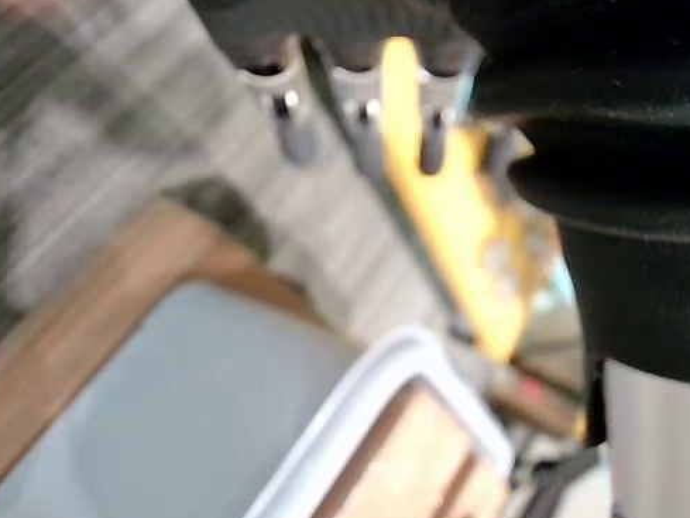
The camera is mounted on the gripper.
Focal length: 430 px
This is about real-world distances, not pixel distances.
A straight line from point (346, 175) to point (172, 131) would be thirty-three centimetres long.
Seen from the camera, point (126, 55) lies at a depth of fifty-four centimetres.
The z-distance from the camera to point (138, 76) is fifty-six centimetres.
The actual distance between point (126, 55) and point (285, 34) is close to fifty-five centimetres.
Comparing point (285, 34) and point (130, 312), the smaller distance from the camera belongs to point (285, 34).
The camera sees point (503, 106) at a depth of six centimetres.
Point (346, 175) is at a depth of eighty-three centimetres.
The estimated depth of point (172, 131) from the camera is sixty-one centimetres.
